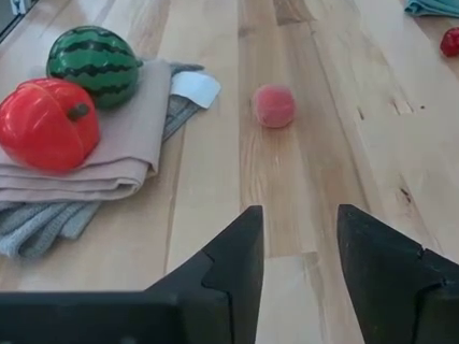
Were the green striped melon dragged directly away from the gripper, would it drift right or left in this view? Left.
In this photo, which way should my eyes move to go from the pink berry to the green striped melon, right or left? Left.
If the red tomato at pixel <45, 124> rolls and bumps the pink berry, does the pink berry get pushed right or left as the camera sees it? Right.
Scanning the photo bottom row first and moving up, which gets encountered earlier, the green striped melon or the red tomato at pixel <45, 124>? The red tomato.
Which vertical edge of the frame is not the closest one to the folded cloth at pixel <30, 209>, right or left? Right.
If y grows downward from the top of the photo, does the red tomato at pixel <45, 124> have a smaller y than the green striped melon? No.
